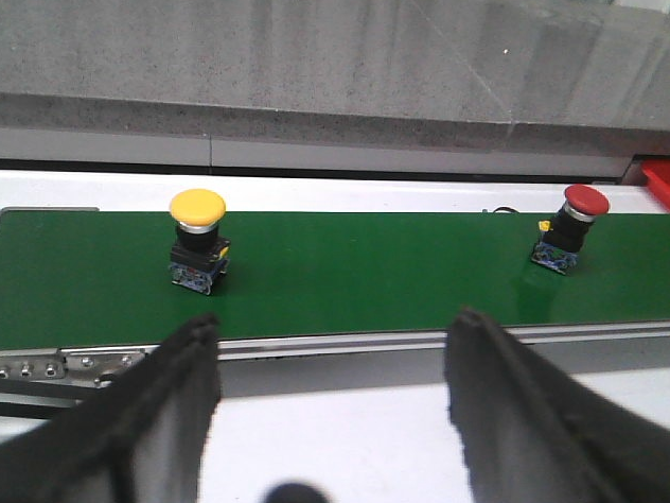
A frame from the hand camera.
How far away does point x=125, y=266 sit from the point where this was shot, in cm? Roughly 41.3cm
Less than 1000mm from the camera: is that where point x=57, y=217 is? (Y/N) Y
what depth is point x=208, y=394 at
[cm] Roughly 10.3cm
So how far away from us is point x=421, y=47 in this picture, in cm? Roughly 82.2cm
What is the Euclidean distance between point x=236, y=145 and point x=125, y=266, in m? Roughly 0.261m
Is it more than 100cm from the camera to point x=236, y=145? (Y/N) N
